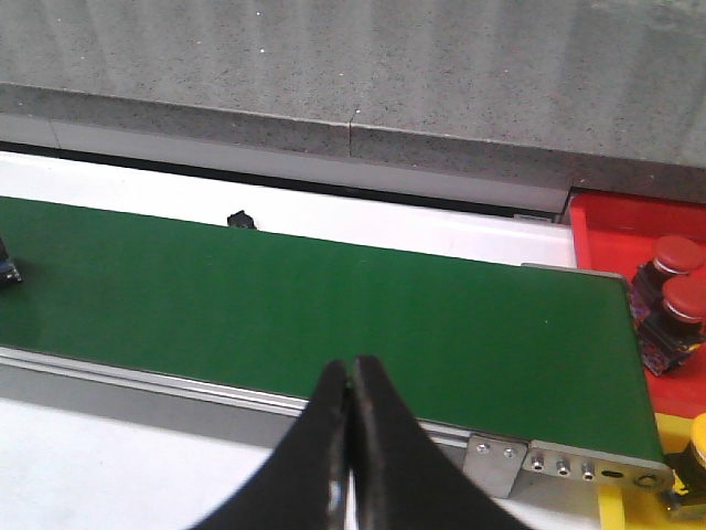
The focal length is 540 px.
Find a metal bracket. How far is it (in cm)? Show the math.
Pixel: (493, 460)
Endpoints: (465, 458), (518, 471)
Span in the image = √((518 − 465)² + (471 − 458)²) = 55 px
Actual span ≈ 3.2 cm
Distance = focal length × actual span ÷ span in the image = 540 × 3.2 ÷ 55 = 31.4 cm
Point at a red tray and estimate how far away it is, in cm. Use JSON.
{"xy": [616, 226], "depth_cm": 53.6}
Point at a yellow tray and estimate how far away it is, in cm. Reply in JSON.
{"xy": [626, 510], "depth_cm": 34.4}
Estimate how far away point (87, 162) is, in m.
0.651
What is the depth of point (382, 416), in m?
0.087
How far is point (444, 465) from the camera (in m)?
0.074
